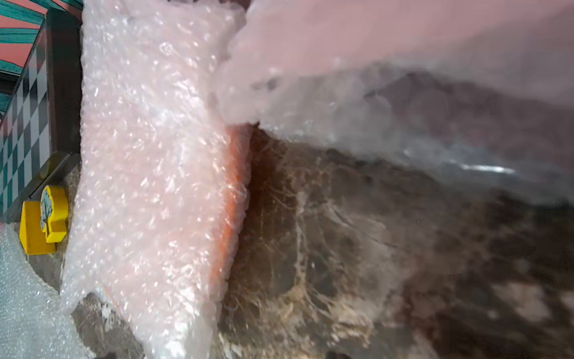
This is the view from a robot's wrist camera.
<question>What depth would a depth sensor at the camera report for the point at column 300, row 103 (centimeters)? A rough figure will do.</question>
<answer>10</answer>
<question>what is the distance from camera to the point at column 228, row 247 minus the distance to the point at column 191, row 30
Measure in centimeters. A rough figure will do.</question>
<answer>2</answer>
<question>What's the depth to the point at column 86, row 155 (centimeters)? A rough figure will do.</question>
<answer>17</answer>
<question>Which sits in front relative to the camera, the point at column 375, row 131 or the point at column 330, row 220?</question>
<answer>point at column 375, row 131</answer>
